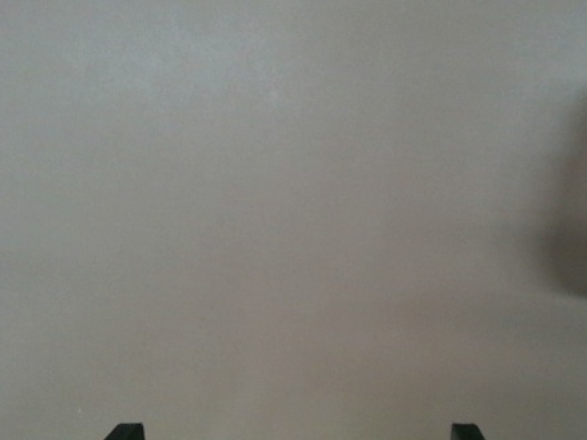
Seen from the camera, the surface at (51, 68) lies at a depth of 67.1 centimeters.
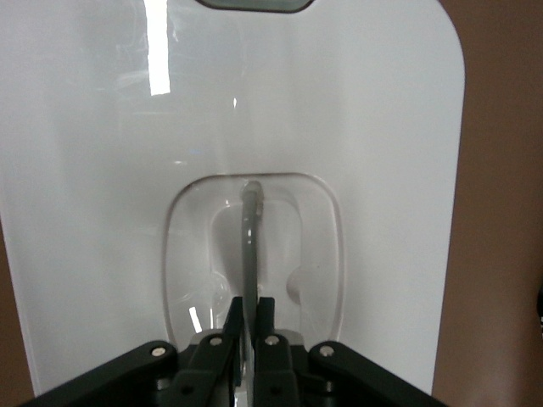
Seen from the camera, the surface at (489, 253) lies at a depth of 38.9 centimeters.
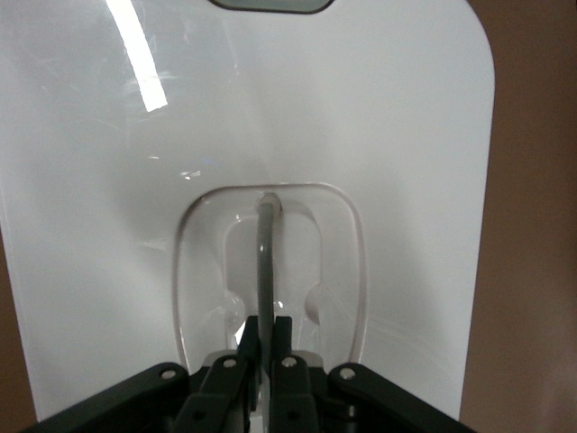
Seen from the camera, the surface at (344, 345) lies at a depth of 25.5 centimeters.
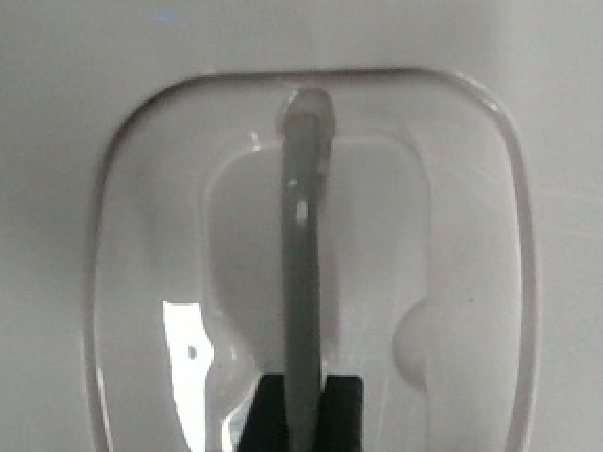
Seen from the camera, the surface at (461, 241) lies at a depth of 21.4 centimeters.
